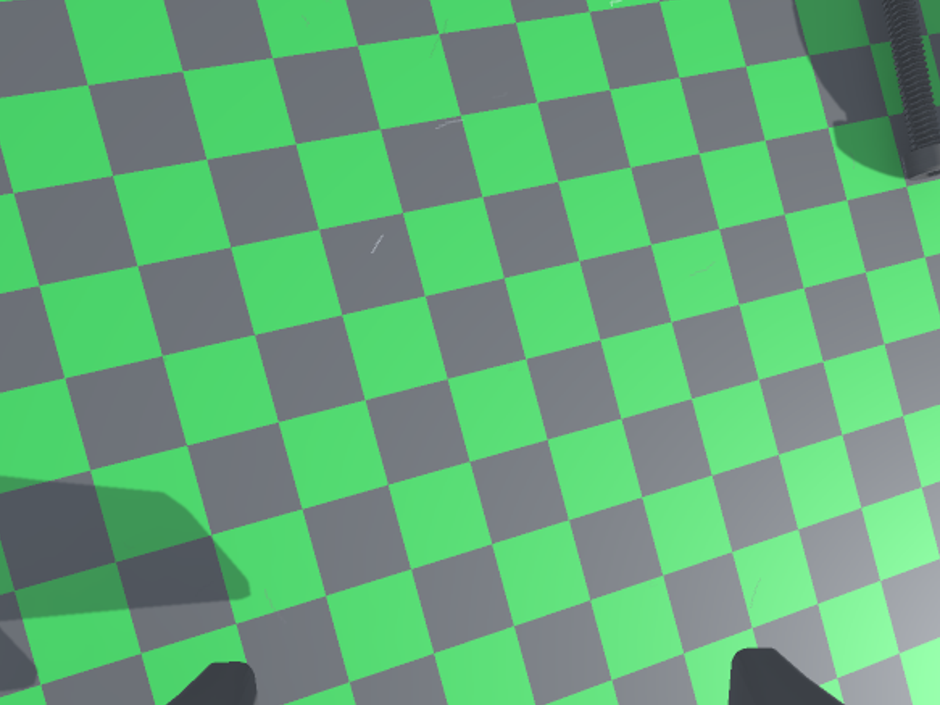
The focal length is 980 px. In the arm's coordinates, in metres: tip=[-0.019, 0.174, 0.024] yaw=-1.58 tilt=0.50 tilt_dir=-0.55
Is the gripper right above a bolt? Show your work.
Bolt: at (916, 91)
Spot straight below the gripper: (449, 660)
Offset right in the picture ~ 0.093 m
Offset up in the picture ~ 0.103 m
Picture right, in the arm's axes = (cos(yaw), sin(yaw)) = (cos(-1.58), sin(-1.58)) = (-0.009, -1.000)
Picture up, in the arm's axes = (-sin(yaw), cos(yaw)) = (1.000, -0.009)
Move = offset right * picture right + offset up * picture up = 0.093 * (-0.009, -1.000) + 0.103 * (1.000, -0.009) = (0.102, -0.094) m
Target = tip + move = (-0.019, 0.174) + (0.102, -0.094) = (0.083, 0.080) m
Distance to move = sqrt(0.102**2 + (-0.094)**2) = 0.139 m
Lined up (within 0.02 m)? 0.139 >= 0.02, so no
